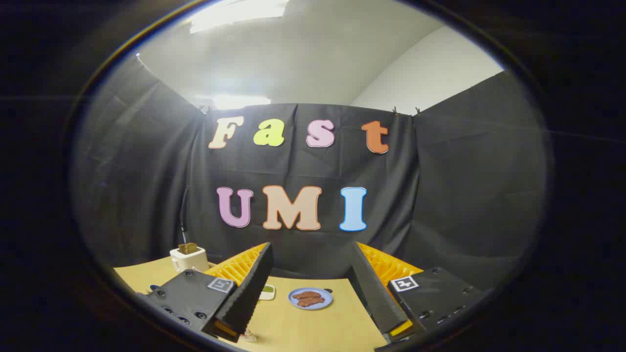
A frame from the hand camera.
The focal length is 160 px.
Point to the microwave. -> Not found
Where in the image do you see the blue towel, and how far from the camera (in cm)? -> No blue towel in this image
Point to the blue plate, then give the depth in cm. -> x=310, y=298, 57.3 cm
